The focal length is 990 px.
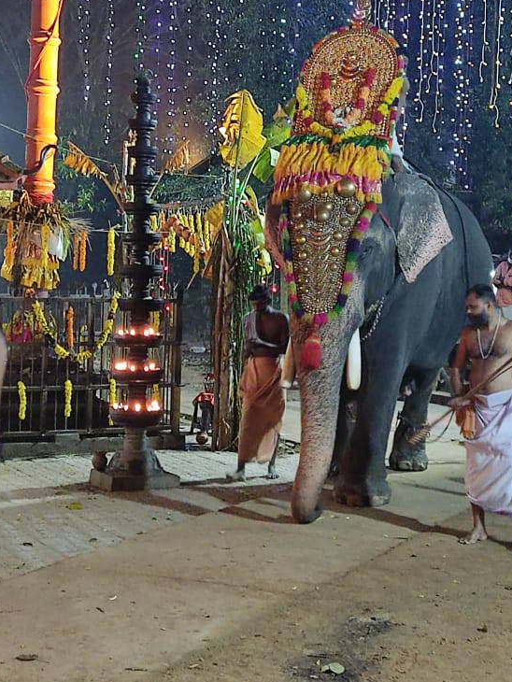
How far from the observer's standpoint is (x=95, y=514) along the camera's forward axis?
740 centimetres

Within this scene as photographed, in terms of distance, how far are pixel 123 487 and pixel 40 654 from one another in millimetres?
3742

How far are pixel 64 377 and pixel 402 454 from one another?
3.40 m

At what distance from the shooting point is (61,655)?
4.49 m

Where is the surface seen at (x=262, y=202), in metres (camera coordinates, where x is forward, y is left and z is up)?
(16.19, -0.10, 2.28)

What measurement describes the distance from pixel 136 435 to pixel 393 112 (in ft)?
11.1

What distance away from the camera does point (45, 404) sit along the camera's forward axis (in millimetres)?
9989

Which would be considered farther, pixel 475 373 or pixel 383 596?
pixel 475 373

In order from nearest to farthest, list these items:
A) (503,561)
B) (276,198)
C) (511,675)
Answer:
(511,675)
(503,561)
(276,198)

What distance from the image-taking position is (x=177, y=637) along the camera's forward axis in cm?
477

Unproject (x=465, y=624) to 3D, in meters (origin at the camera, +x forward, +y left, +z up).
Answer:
(5.05, -1.04, -1.40)

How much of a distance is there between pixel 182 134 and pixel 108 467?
59.1 feet

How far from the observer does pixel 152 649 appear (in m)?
4.60

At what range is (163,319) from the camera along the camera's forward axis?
10.2 m

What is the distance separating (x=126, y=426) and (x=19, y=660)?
407 centimetres

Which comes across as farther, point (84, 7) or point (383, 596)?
point (84, 7)

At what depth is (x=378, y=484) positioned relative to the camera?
25.3 feet

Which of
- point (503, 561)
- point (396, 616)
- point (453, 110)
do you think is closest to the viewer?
point (396, 616)

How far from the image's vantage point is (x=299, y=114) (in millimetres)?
7579

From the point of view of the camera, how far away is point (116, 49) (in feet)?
88.0

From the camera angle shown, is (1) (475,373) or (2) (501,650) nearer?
(2) (501,650)

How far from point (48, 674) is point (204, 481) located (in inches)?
182

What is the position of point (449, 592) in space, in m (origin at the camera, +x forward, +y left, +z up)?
(5.57, -1.07, -1.38)
